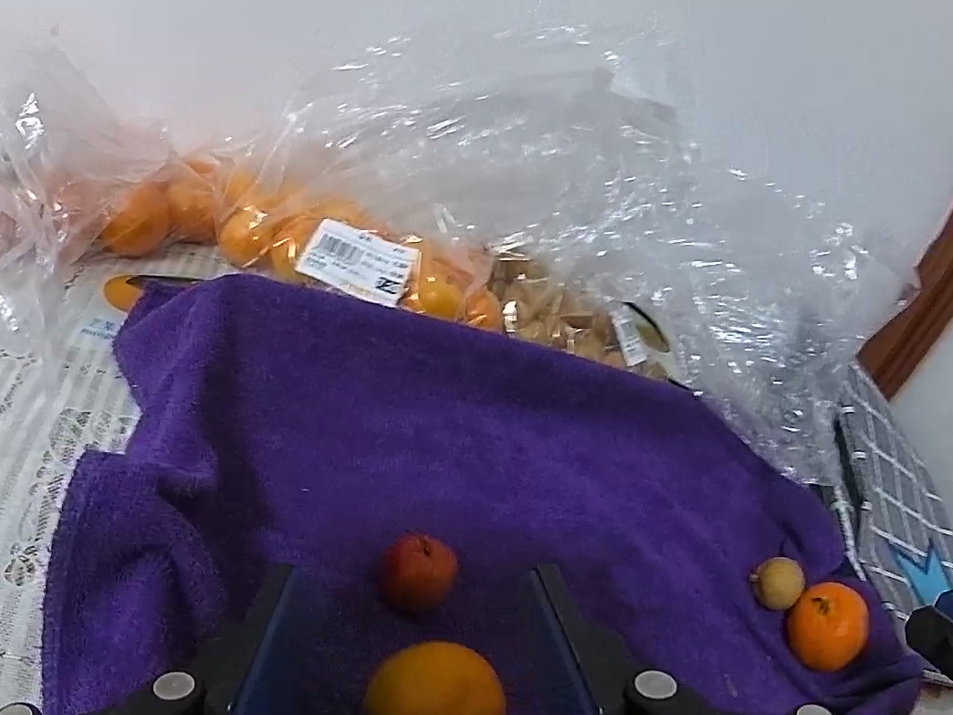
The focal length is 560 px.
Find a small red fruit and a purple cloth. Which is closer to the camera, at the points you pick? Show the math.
Small red fruit: pixel (420, 569), depth ≈ 15.7 cm
Purple cloth: pixel (308, 429), depth ≈ 20.4 cm
Comparison: 15.7 < 20.4
Closer to the camera: small red fruit
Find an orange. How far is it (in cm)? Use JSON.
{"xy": [434, 701], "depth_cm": 11.8}
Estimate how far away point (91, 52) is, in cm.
25.4
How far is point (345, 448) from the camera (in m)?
0.207
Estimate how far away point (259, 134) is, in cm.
29.1
